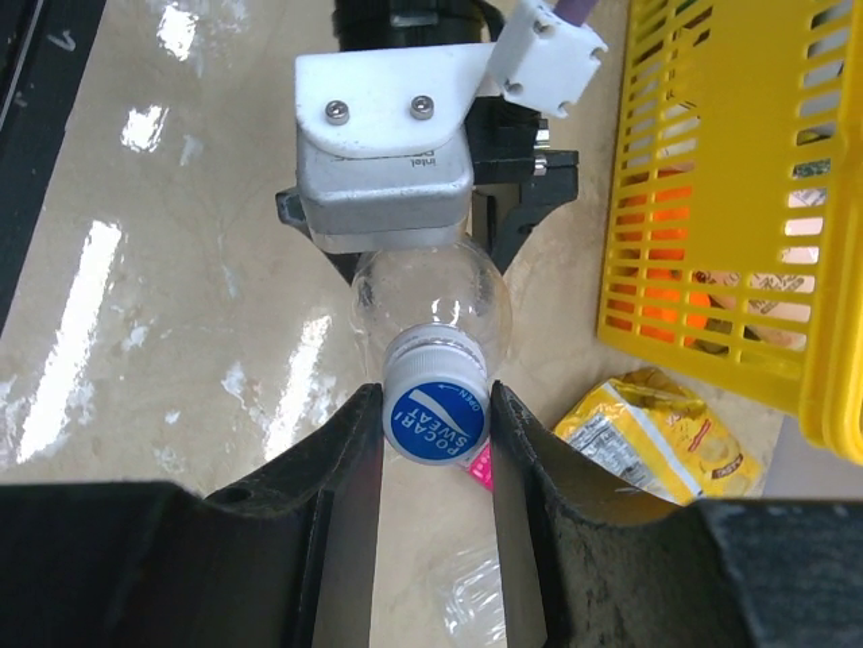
Where the dark blue label is the reference, is the basket at pixel (732, 276) right or left of it in the photo?
=> Right
Is the dark blue label wider than a width of 37 mm? Answer yes or no.
=> No
Taking the basket at pixel (732, 276) as the reference point, is the bottle to the right or to the left in the picture?
=> Left
